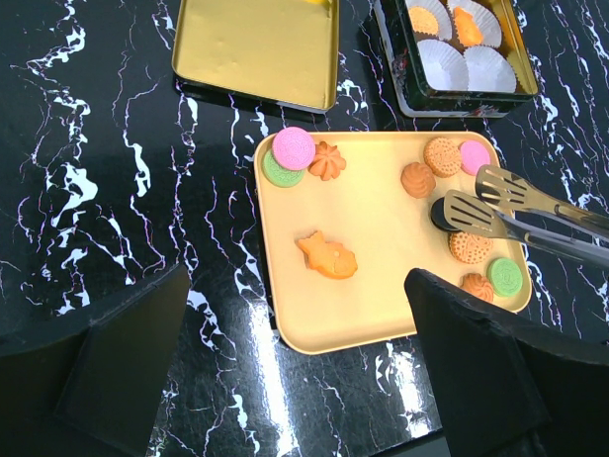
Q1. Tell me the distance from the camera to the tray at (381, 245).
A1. 41.0 centimetres

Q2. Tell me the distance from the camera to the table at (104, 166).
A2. 34.8 centimetres

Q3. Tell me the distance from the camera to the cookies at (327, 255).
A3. 37.4 centimetres

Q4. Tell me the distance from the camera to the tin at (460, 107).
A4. 45.4 centimetres

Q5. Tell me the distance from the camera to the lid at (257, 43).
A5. 42.7 centimetres

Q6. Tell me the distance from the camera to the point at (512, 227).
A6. 35.5 centimetres

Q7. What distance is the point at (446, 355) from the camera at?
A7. 11.6 centimetres

